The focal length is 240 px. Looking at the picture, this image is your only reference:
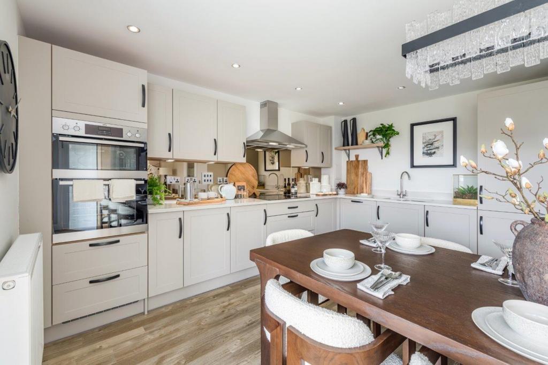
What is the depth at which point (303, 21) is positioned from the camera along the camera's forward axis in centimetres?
175

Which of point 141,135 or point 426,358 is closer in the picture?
point 426,358

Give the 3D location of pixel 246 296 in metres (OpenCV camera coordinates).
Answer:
(-0.29, 1.21, 2.53)

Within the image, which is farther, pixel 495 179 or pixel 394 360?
pixel 495 179

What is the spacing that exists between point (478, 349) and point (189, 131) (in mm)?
2779

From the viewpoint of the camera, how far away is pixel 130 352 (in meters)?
1.71

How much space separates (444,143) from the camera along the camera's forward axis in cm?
341

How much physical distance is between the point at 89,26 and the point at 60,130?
82 centimetres

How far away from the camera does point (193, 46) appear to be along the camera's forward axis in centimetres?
209

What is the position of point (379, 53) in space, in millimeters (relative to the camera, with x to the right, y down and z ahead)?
(977, -1199, 2219)

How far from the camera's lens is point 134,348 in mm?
1762

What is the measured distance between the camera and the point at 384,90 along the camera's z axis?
3.15 m

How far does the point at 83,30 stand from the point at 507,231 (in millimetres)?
4364

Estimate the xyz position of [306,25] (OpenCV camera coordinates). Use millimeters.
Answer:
(245, -1187, 1808)

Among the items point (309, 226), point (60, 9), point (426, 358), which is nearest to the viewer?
point (426, 358)

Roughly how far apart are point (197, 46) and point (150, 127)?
37.1 inches

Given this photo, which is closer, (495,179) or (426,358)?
(426,358)

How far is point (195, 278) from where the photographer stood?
2.49 m

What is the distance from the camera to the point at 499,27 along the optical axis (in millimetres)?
1264

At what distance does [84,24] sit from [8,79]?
2.91ft

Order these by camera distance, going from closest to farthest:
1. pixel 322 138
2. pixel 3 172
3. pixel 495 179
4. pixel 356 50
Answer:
pixel 3 172 → pixel 356 50 → pixel 495 179 → pixel 322 138

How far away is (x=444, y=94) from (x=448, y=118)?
1.12 feet

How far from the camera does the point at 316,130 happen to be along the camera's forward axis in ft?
13.8
